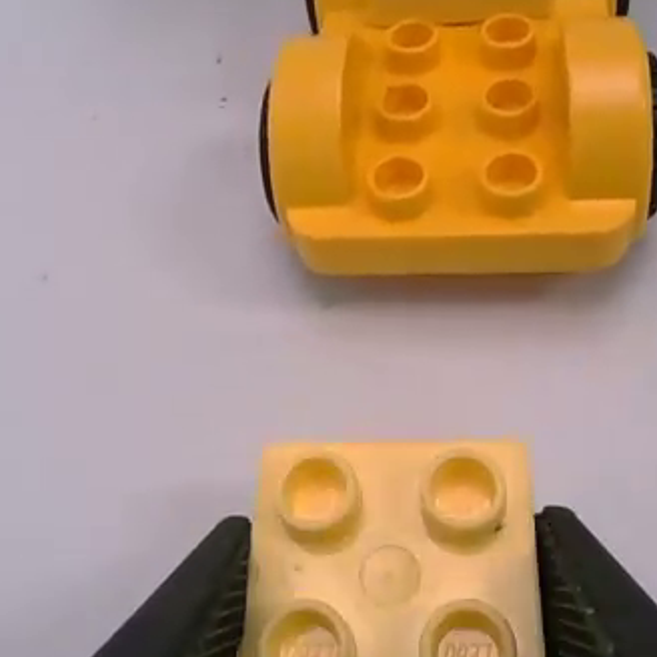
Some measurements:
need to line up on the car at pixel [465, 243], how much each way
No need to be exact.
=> 1 centimetre to the right, 3 centimetres up
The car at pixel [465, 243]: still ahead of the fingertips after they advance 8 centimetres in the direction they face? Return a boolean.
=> false
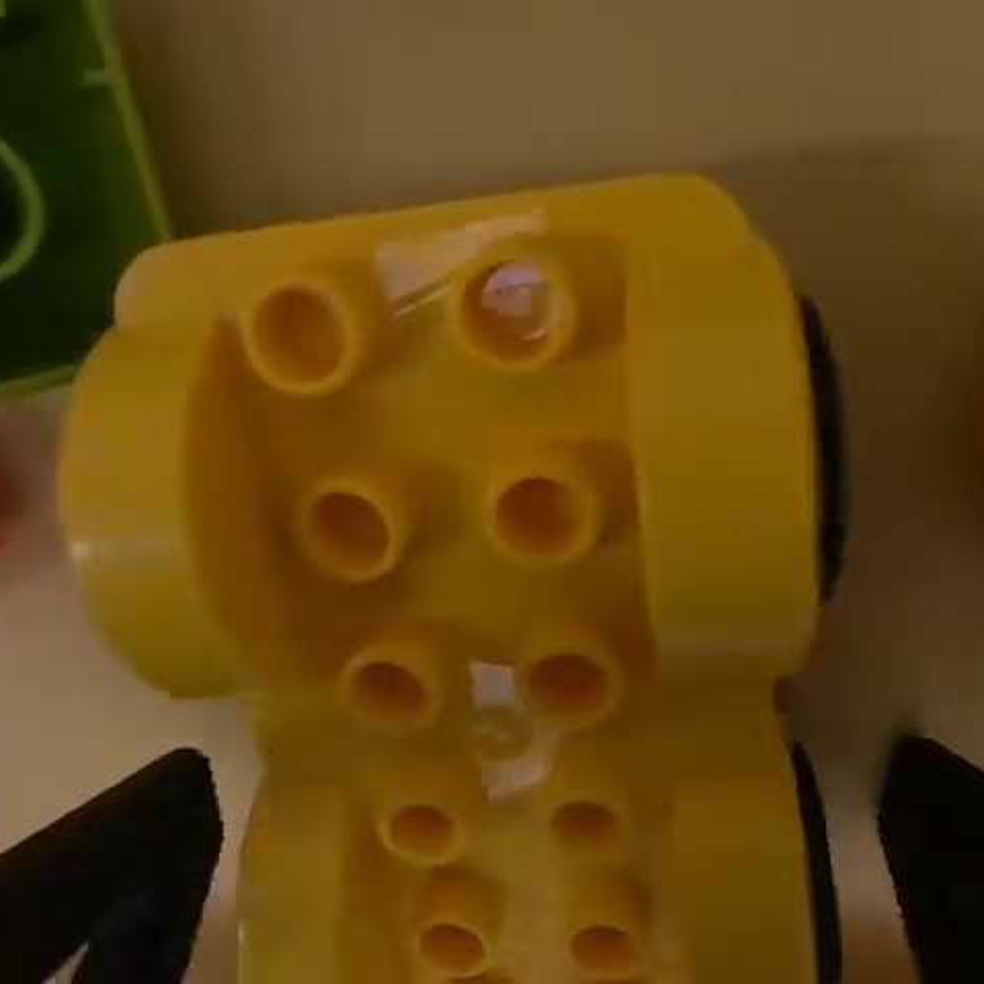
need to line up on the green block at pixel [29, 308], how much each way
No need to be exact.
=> 5 centimetres to the left, 6 centimetres up
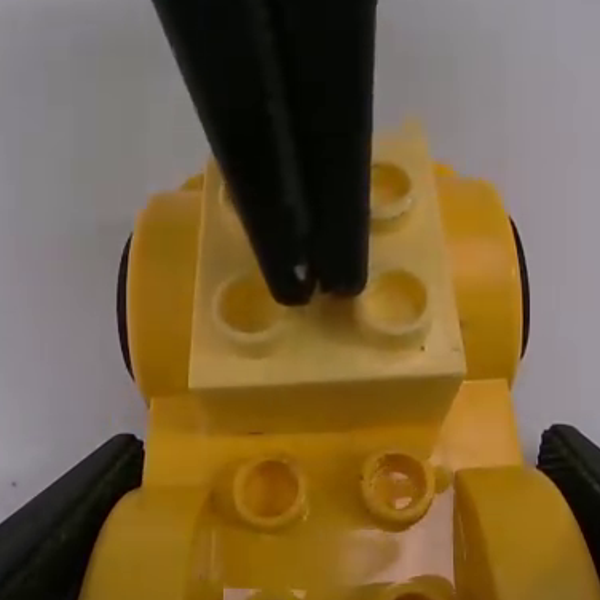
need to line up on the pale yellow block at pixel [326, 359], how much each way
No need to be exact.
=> 0 centimetres to the left, 3 centimetres up
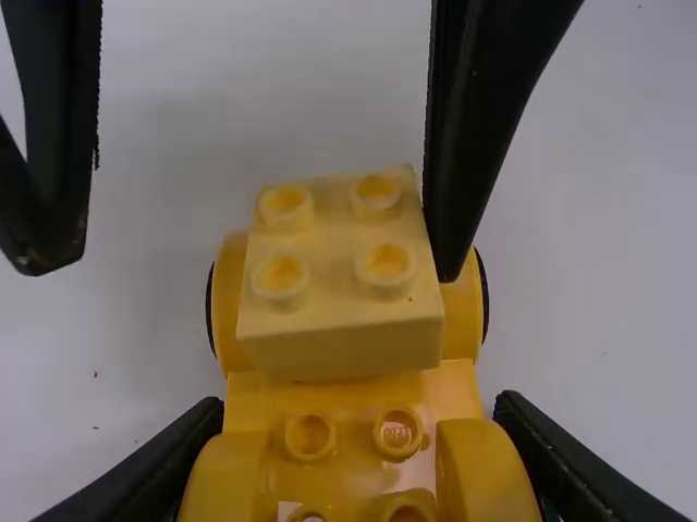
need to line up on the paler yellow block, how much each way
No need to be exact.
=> 0 centimetres to the left, 4 centimetres up
